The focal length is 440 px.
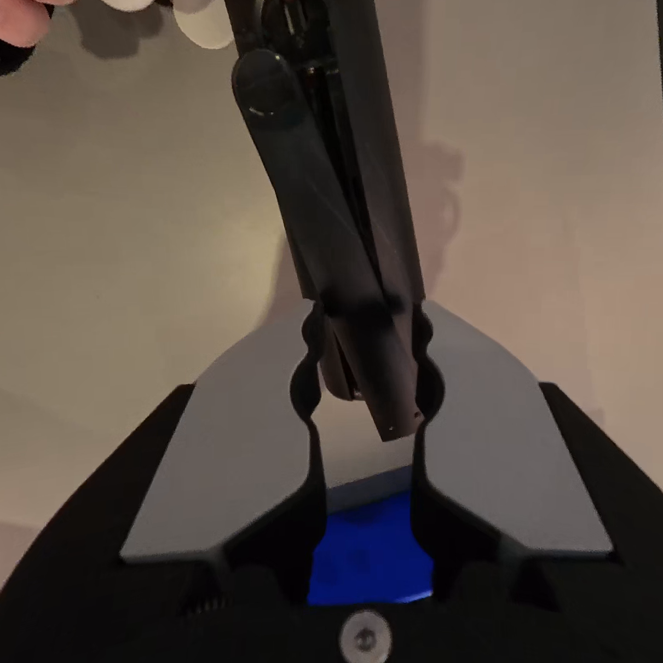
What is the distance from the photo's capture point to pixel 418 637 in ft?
0.163

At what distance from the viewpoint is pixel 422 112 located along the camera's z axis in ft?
0.864

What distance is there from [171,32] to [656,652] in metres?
0.311

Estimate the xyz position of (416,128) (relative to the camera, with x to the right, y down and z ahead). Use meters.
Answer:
(0.055, -0.125, 0.266)

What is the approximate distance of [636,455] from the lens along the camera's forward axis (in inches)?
13.93

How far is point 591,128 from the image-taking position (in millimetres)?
265

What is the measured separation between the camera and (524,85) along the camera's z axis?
0.257 metres

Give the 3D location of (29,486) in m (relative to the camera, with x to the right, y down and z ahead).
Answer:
(-0.221, 0.115, 0.353)

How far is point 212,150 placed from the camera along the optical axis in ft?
0.891

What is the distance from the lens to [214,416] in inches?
3.52

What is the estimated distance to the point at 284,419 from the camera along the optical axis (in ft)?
0.287

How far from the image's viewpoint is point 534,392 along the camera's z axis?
3.49 inches

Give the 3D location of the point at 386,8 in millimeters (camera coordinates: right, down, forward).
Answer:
(33, -181, 245)

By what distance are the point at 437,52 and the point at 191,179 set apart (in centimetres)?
16.4
